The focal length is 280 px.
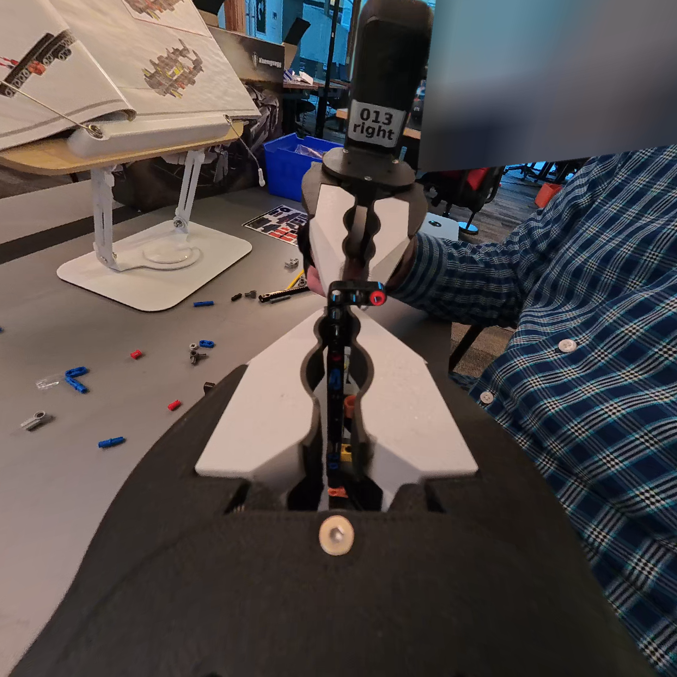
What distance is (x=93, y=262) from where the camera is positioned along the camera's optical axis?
1.276 feet

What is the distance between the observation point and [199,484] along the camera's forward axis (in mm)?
61

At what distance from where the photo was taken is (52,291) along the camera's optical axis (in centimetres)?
34.3

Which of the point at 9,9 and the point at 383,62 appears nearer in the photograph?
the point at 383,62

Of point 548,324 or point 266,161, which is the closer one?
point 548,324

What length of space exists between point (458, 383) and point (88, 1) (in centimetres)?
59.6

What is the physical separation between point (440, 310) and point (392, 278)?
0.10 m

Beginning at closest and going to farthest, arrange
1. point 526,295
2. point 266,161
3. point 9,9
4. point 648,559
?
point 648,559 < point 9,9 < point 526,295 < point 266,161

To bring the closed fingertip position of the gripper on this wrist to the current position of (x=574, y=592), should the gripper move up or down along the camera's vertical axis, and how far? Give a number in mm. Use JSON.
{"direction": "down", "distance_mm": 56}

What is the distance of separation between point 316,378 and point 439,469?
0.05 m

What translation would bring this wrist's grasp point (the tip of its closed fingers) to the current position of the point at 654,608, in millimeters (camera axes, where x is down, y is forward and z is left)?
(163, 3, -172)

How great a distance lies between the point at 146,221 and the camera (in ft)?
1.64

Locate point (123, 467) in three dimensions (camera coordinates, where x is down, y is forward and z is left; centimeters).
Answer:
(10.1, 22.4, 16.9)

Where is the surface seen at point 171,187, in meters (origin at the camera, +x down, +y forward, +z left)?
(-0.290, 0.546, 0.320)

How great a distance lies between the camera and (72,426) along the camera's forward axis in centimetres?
23.8

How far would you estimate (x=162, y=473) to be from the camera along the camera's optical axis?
6.3cm

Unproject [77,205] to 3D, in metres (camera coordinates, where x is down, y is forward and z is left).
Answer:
(-0.232, 0.497, 0.457)

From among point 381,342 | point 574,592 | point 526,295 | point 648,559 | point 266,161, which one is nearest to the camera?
point 574,592

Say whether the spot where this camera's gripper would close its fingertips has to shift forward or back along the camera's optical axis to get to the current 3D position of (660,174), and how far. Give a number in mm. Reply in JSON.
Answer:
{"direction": "forward", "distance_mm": 67}

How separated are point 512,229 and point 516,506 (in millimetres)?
3776

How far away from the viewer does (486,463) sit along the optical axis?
65mm

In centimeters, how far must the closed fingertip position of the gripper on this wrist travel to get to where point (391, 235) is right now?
6.5

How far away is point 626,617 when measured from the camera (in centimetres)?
16.2

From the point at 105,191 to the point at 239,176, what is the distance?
0.42m

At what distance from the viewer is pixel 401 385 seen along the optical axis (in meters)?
0.09

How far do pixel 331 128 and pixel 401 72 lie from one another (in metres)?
5.27

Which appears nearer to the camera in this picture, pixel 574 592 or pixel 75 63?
pixel 574 592
